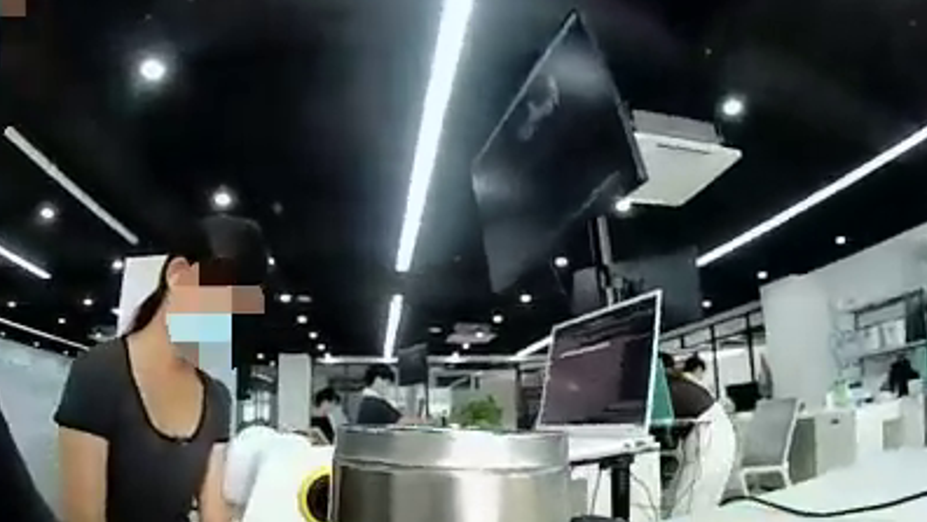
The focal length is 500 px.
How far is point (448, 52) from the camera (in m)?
2.040
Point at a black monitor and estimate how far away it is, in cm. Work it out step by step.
Position in the image: (600, 366)
Edge pixels: (593, 424), (606, 307)
Apparent span = √((606 − 593)² + (424 − 307)²) = 118 px
Real span ≈ 21.7 cm
Distance = focal length × real span ÷ apparent span = 500 × 21.7 ÷ 118 = 91.9 cm
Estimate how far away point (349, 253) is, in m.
5.289
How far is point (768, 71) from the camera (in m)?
2.427
